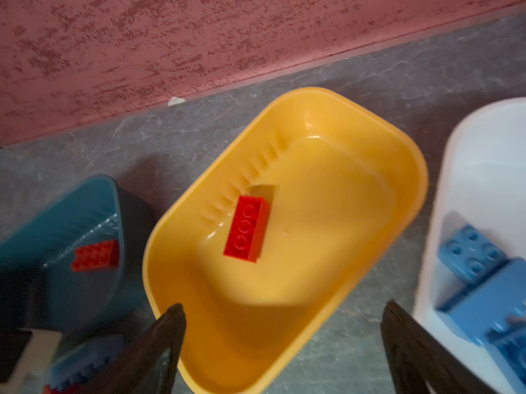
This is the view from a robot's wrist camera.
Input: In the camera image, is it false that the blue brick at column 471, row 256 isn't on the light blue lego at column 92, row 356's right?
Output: yes
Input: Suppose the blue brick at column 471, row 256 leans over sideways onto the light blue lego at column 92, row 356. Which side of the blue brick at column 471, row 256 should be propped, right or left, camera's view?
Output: left
